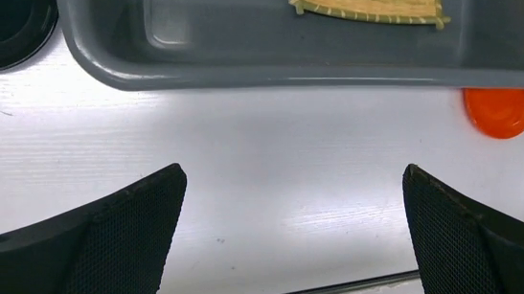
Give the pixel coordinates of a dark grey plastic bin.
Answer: column 316, row 71
